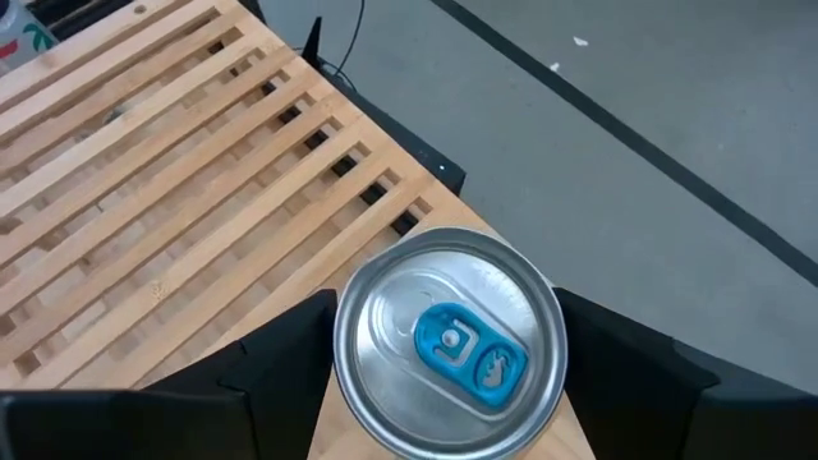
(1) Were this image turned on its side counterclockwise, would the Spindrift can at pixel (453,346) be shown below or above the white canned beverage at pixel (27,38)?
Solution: above
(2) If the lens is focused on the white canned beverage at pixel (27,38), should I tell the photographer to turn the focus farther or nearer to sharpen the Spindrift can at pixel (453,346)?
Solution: nearer
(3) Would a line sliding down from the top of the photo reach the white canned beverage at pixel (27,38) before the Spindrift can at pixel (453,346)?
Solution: yes
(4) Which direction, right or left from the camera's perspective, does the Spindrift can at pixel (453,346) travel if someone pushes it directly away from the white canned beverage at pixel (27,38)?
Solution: right
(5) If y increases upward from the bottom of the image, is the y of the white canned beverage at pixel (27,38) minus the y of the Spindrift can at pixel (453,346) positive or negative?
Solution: positive
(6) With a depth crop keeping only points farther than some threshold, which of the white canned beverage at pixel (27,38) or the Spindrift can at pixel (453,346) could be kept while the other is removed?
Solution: the white canned beverage
